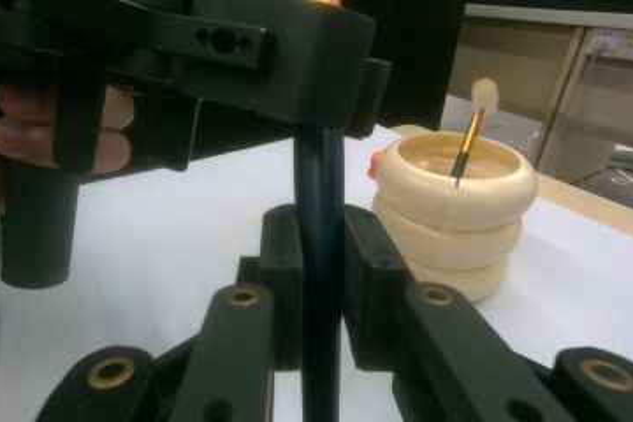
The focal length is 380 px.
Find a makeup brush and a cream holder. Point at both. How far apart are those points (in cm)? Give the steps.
Makeup brush: pixel (484, 92), depth: about 27.2 cm
Cream holder: pixel (452, 225), depth: about 23.3 cm
Difference in the image plane: about 10.3 cm
Depth difference = 27.2 - 23.3 = 3.9 cm
Total distance = sqrt(difference in the image plane^2 + depth difference^2) = sqrt(10.3^2 + 3.9^2) = 11.0 cm
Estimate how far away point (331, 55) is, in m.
0.066
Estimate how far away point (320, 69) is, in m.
0.066
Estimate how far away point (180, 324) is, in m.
0.267
